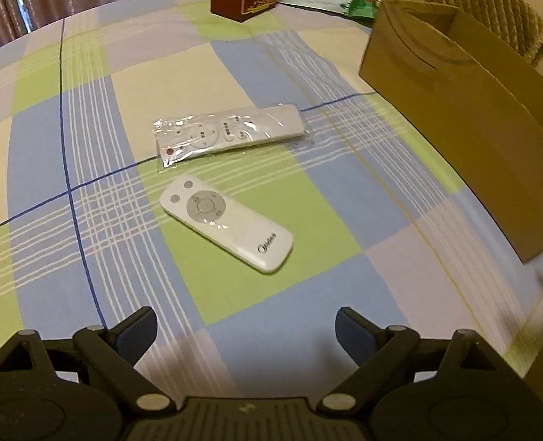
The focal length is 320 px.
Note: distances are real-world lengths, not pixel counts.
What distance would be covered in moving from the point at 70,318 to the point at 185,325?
96 millimetres

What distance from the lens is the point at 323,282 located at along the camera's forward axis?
25.2 cm

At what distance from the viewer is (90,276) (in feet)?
0.744

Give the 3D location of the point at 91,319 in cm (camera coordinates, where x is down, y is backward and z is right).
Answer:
(7.6, -21.0, -13.9)

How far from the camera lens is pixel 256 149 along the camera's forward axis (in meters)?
0.313

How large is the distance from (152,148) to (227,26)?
10.84 inches

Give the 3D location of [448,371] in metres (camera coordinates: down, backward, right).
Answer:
(0.037, -0.064, 0.045)

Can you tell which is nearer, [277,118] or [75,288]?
[75,288]

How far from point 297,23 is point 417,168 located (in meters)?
0.326

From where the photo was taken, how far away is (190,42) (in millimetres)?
399

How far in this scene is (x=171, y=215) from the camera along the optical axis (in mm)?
264

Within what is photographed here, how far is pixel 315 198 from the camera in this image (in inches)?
11.50

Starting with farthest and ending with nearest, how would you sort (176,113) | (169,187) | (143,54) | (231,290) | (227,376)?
1. (143,54)
2. (176,113)
3. (169,187)
4. (231,290)
5. (227,376)

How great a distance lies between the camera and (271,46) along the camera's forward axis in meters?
0.414

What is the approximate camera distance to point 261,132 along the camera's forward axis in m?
0.305

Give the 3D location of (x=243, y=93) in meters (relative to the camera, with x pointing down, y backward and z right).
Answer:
(-0.149, -0.353, -0.031)

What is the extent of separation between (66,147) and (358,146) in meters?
0.319

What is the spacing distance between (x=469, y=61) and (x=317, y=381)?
0.336 m

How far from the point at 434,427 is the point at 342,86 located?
410mm

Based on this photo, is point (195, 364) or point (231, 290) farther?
point (231, 290)

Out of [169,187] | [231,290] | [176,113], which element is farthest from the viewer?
[176,113]

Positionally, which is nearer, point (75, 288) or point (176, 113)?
point (75, 288)

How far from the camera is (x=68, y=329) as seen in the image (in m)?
0.202
